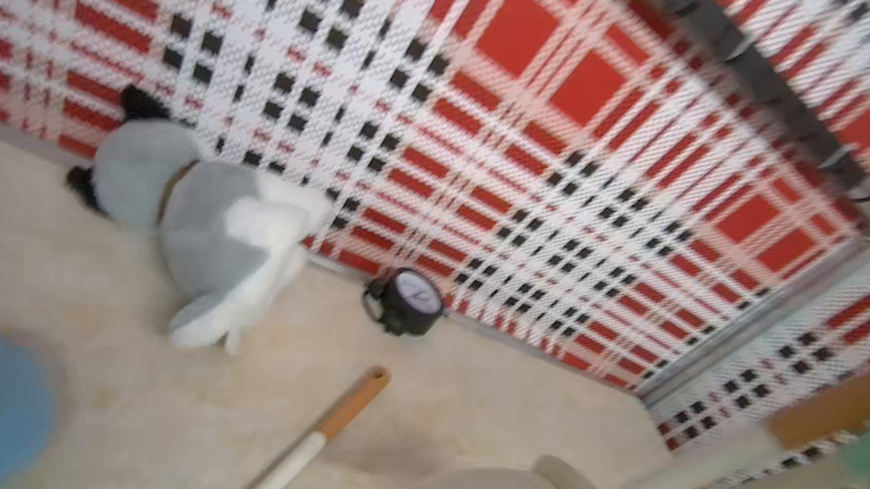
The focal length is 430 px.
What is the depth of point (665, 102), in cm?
52.8
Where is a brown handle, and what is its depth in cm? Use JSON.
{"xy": [375, 379], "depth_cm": 47.5}
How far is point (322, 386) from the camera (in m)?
0.451
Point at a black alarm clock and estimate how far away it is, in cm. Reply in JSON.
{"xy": [404, 293], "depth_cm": 58.4}
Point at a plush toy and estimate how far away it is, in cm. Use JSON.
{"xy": [229, 219], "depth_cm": 37.2}
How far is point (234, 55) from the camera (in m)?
0.461
